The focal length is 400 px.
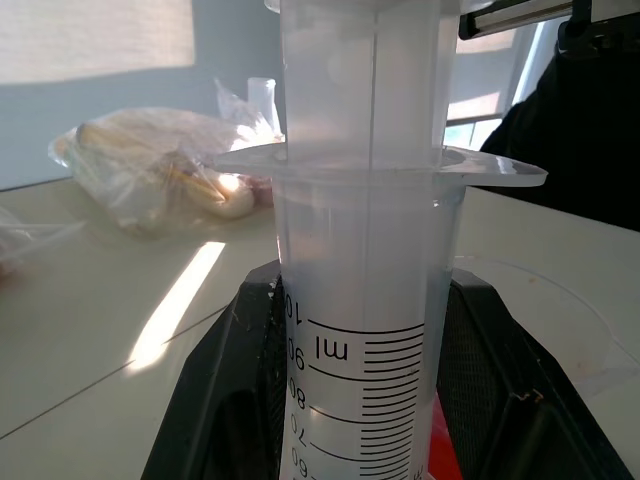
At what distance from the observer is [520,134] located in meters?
0.753

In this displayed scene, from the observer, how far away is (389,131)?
0.226 ft

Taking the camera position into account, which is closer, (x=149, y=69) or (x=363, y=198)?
(x=363, y=198)

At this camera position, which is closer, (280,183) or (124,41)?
(280,183)

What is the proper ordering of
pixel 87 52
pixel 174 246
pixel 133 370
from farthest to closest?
pixel 87 52
pixel 174 246
pixel 133 370

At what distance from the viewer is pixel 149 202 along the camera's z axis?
0.429 meters

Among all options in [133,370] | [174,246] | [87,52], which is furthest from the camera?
[87,52]

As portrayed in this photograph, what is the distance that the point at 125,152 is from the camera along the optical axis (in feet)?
1.624

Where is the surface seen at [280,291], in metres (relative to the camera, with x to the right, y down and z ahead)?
(-0.008, 0.011, 0.084)

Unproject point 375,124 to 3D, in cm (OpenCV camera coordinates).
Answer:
(1.0, -2.0, 6.8)

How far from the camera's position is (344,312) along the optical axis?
74 millimetres

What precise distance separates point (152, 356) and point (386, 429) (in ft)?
0.816

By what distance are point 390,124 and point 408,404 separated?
5.6 centimetres

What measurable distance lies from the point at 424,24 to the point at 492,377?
0.190 feet

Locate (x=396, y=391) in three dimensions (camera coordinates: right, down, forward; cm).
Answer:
(1.5, 3.0, 7.9)

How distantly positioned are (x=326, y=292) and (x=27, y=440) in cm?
24.5

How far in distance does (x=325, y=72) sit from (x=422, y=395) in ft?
0.220

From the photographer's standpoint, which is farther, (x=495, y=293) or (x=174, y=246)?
(x=174, y=246)

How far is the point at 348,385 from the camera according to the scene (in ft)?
0.256

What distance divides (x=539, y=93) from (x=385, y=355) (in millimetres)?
812

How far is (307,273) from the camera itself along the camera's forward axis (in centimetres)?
7.6

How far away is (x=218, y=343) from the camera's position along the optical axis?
68 mm

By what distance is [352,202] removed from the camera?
6.8 cm
